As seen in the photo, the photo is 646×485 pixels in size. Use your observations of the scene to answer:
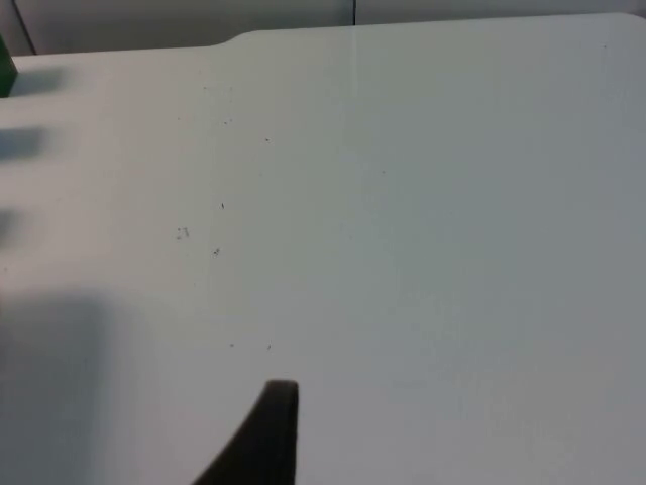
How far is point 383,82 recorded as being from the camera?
2.177 feet

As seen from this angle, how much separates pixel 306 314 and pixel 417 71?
0.347 meters

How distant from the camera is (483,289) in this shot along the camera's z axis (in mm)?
471

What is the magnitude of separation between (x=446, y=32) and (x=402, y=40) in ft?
0.180

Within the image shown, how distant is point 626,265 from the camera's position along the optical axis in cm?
48.4

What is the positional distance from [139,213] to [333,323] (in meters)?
0.209

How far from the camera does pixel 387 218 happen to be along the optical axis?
0.526 metres

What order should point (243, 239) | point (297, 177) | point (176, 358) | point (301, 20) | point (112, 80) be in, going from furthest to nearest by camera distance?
point (301, 20) → point (112, 80) → point (297, 177) → point (243, 239) → point (176, 358)

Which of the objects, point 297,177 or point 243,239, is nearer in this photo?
point 243,239

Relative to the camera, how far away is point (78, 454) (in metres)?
0.396

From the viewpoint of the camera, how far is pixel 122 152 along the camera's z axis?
598mm

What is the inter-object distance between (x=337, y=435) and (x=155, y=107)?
0.411 meters

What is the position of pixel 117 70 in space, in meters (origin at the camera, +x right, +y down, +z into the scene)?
(-0.228, -0.212, 0.692)

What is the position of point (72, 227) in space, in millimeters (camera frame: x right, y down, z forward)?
(-215, -28, 533)

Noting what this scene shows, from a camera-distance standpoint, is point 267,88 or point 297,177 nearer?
point 297,177

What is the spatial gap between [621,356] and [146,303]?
0.346 meters

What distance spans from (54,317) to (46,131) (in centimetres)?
24.1

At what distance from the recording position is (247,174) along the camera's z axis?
1.873ft

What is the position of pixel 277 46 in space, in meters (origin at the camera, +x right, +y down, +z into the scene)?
(-0.052, -0.247, 0.716)

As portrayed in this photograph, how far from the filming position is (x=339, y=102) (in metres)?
0.641

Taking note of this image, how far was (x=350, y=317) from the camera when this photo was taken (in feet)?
1.500

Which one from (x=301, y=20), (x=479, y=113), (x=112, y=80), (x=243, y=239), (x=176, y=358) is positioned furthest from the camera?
(x=301, y=20)

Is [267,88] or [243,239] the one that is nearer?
[243,239]
